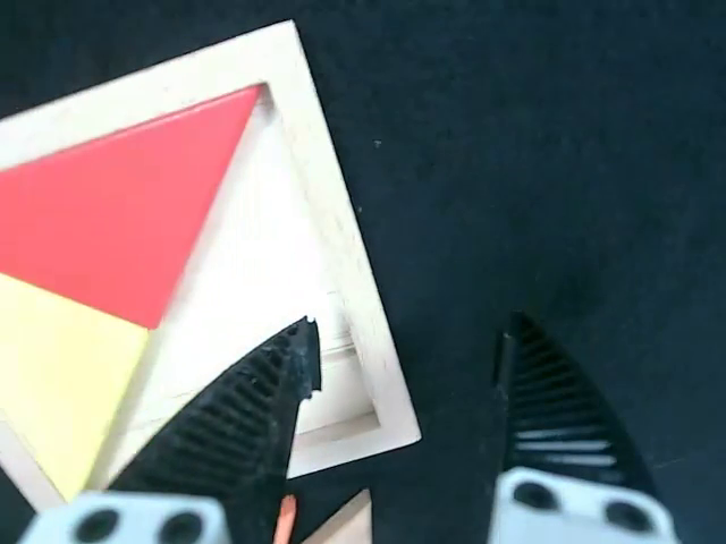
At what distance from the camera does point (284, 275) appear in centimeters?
Approximately 14.2 cm.
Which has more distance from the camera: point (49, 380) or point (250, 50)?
Point (49, 380).
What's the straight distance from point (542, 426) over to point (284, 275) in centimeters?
Approximately 7.8 cm.
